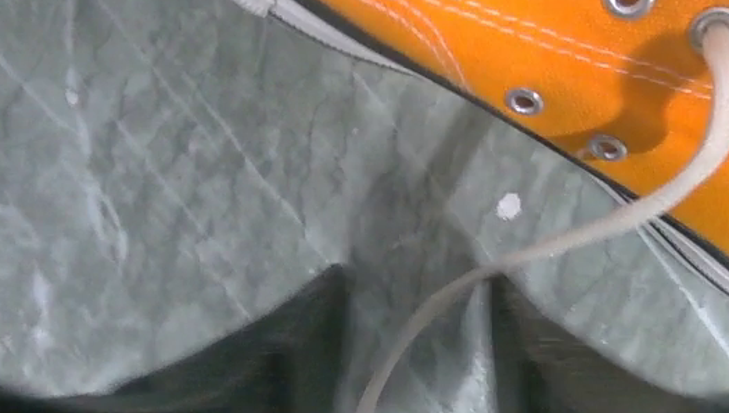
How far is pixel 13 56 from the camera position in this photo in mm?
148

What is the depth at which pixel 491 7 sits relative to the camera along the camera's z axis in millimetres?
113

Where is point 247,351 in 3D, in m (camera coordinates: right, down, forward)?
(-0.018, 0.022, 0.095)

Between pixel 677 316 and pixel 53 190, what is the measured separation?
0.169m

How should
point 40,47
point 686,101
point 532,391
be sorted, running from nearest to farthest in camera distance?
point 532,391 < point 686,101 < point 40,47

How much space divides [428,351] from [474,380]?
0.051ft

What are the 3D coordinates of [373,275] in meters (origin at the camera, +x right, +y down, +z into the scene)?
(0.003, 0.018, 0.157)

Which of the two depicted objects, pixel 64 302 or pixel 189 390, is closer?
pixel 189 390

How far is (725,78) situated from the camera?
0.096m

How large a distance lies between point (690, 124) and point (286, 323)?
85 millimetres

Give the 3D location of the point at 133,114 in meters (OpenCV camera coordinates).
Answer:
(-0.054, -0.022, 0.150)

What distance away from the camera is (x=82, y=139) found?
15.0 centimetres

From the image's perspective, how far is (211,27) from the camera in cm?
15.1

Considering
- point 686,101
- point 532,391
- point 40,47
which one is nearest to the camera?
point 532,391

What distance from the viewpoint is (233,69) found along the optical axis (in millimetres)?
152

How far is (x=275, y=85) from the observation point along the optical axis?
0.153 m

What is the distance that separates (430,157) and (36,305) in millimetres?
101

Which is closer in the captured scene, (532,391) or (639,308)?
(532,391)

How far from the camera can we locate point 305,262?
0.155 m

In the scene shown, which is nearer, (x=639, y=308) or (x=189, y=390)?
(x=189, y=390)

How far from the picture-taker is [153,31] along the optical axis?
15.0 centimetres

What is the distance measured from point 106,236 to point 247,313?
38mm

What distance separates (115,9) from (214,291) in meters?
0.071
